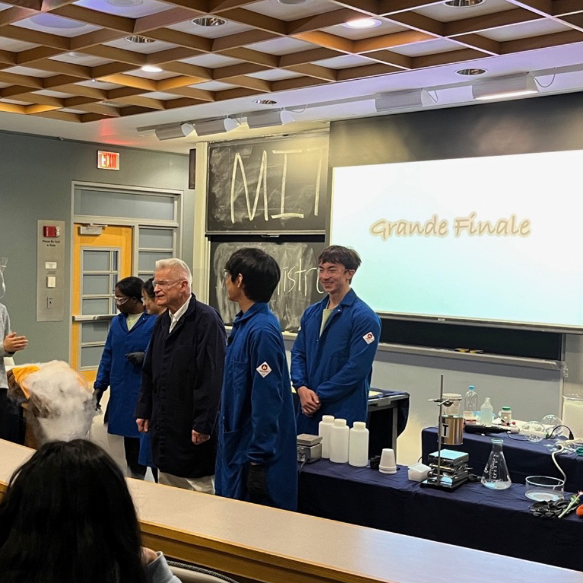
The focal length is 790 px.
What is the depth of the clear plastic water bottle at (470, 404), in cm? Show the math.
Edges: (471, 384), (470, 420)
True size ~ 20.7 cm
Size in pixels = sqrt((471 - 470)**2 + (420 - 384)**2) = 36 px
Distance from the camera = focal length * true size / size in pixels = 790 * 20.7 / 36 = 454.2 cm
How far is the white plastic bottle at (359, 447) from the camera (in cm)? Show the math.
Edges: (358, 421), (358, 467)
True size ~ 19.8 cm
Size in pixels = 467 - 421 = 46 px
Distance from the camera = focal length * true size / size in pixels = 790 * 19.8 / 46 = 340.0 cm
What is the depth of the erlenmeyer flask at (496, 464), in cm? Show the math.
Edges: (501, 439), (489, 488)
True size ~ 19.8 cm
Size in pixels = sqrt((501 - 489)**2 + (488 - 439)**2) = 50 px
Distance from the camera = focal length * true size / size in pixels = 790 * 19.8 / 50 = 312.8 cm
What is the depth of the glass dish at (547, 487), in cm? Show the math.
Edges: (525, 488), (563, 488)
True size ~ 14.5 cm
Size in pixels = 563 - 525 = 38 px
Distance from the camera = focal length * true size / size in pixels = 790 * 14.5 / 38 = 301.4 cm
